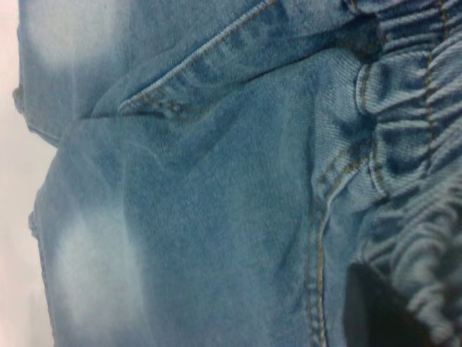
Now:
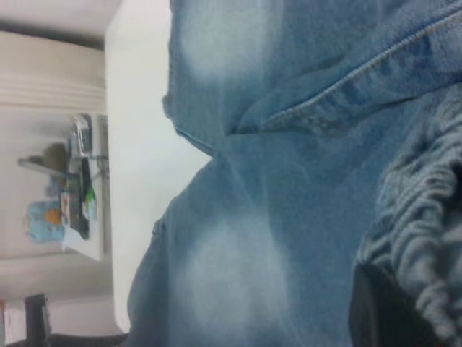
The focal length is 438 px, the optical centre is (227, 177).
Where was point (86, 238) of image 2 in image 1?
out of view
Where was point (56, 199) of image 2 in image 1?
out of view
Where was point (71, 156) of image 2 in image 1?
out of view
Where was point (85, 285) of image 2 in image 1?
out of view
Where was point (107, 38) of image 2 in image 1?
out of view
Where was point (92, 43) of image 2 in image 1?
out of view
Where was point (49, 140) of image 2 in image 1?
out of view
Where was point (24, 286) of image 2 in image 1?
out of view
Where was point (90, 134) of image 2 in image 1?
out of view
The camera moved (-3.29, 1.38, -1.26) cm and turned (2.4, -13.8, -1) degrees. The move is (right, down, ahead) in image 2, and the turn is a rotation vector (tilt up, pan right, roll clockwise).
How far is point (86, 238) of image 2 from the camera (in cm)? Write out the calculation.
In image 1: out of view, so can't triangulate
Estimated depth ~ 196.7 cm
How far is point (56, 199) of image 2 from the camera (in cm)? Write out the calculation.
In image 1: out of view, so can't triangulate
Estimated depth ~ 287.9 cm
